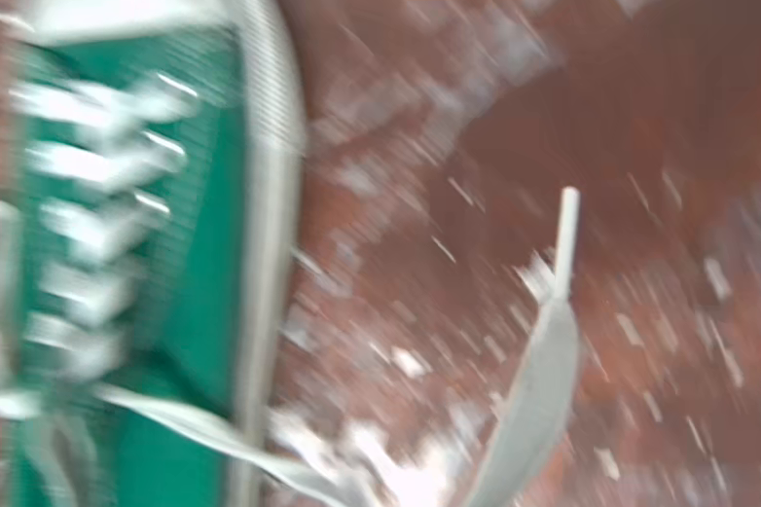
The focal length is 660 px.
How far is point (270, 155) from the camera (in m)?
0.210
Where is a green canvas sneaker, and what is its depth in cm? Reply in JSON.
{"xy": [157, 99], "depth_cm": 20.1}
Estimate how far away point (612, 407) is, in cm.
20.3
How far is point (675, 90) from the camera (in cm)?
20.9
